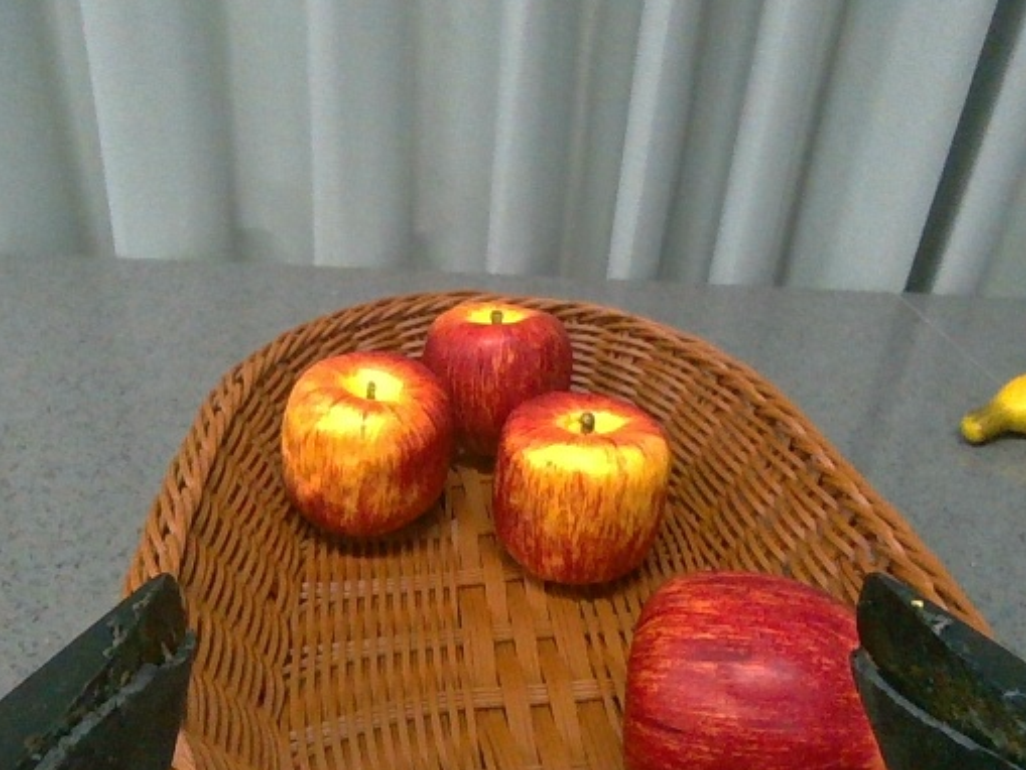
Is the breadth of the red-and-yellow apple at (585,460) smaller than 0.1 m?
yes
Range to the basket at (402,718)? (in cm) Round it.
The basket at (402,718) appears at a camera distance of 25 cm.
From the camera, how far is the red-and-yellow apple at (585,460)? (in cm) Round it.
Measured from the camera, the red-and-yellow apple at (585,460) is 28 cm away.
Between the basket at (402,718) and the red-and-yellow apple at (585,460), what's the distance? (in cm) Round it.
The vector from the basket at (402,718) to the red-and-yellow apple at (585,460) has a length of 11 cm.
